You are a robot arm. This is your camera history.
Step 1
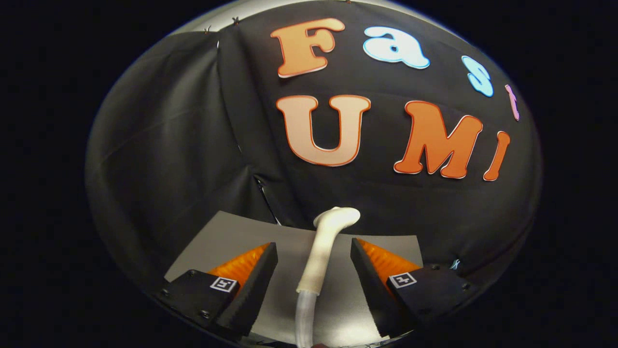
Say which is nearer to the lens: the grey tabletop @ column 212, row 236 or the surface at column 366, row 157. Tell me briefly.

It's the grey tabletop @ column 212, row 236.

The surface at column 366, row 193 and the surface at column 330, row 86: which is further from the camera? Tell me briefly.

The surface at column 366, row 193, by depth.

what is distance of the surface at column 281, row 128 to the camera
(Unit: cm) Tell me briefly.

Its depth is about 61.8 centimetres.

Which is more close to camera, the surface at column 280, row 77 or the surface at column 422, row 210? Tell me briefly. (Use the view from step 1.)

Going with the surface at column 280, row 77.

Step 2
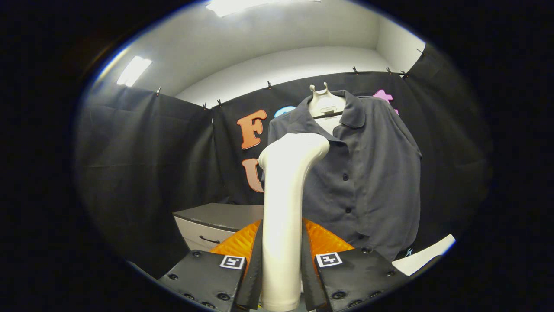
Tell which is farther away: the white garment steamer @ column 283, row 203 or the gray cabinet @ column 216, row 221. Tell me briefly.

The gray cabinet sits farther back.

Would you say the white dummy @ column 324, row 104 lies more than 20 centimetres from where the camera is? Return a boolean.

true

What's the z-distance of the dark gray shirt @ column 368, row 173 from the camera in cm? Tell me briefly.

31.5 centimetres.

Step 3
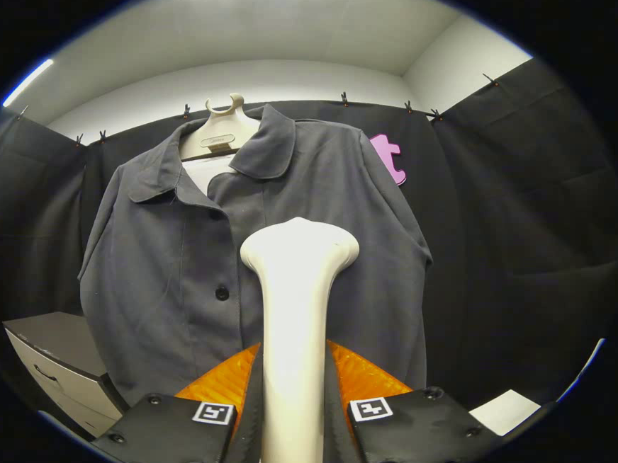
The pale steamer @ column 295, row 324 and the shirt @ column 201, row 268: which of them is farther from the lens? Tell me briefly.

The shirt lies farther out.

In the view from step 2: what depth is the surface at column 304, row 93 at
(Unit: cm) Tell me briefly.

The depth is 103.6 centimetres.

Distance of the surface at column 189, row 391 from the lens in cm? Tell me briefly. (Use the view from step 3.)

I'd say 6.5 centimetres.

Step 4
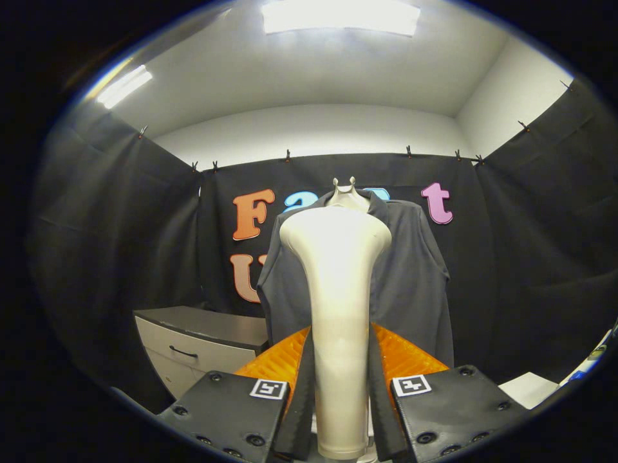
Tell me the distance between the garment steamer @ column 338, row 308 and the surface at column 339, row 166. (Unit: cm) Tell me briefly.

That's roughly 129.3 centimetres.

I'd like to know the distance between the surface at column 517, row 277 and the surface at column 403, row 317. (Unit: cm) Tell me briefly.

That's roughly 96.6 centimetres.

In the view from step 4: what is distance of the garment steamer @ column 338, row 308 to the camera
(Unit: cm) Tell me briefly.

11.4 centimetres or so.

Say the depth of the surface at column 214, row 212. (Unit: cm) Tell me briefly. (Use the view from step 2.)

58.9 centimetres or so.

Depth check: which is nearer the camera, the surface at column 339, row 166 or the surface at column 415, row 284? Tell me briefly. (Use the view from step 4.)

The surface at column 415, row 284 is the nearer one.

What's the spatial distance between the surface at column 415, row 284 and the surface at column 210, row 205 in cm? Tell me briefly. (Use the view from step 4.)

Estimated: 135.8 centimetres.

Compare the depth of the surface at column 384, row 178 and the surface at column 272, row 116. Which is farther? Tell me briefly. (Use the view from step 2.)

I think the surface at column 272, row 116.

